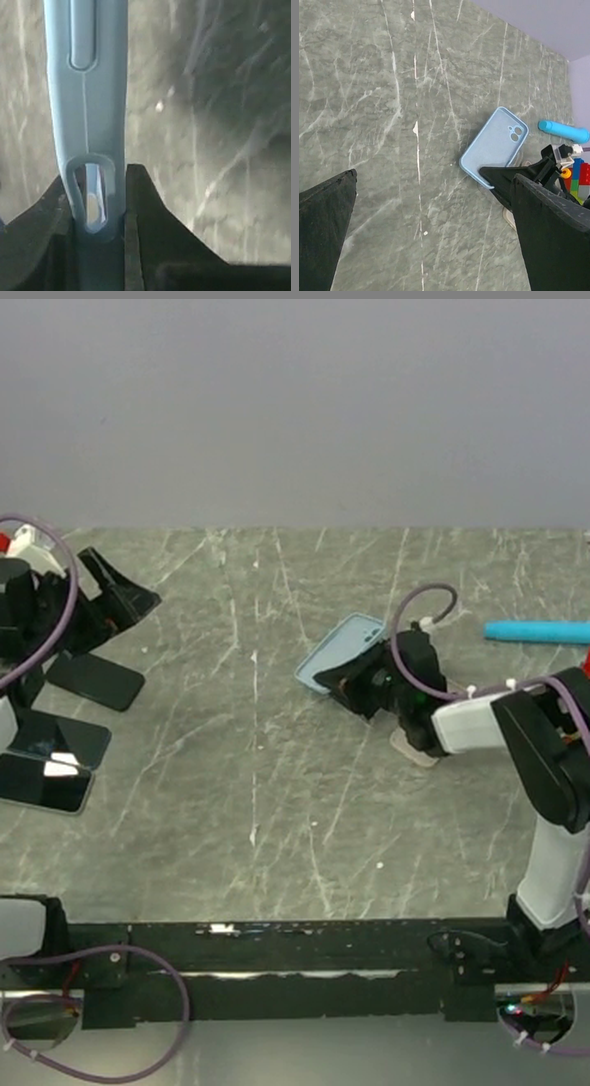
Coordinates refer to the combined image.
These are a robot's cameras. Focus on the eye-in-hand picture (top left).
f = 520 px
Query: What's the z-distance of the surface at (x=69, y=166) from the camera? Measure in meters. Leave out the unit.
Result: 0.087
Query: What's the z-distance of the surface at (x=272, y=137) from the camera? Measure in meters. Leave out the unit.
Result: 0.147
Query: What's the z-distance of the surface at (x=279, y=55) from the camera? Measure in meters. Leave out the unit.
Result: 0.136
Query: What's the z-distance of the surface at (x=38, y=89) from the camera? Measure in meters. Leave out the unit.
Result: 0.290
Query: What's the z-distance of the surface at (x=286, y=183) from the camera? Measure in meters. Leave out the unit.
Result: 0.148
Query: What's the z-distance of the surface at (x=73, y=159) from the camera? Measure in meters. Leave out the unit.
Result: 0.086
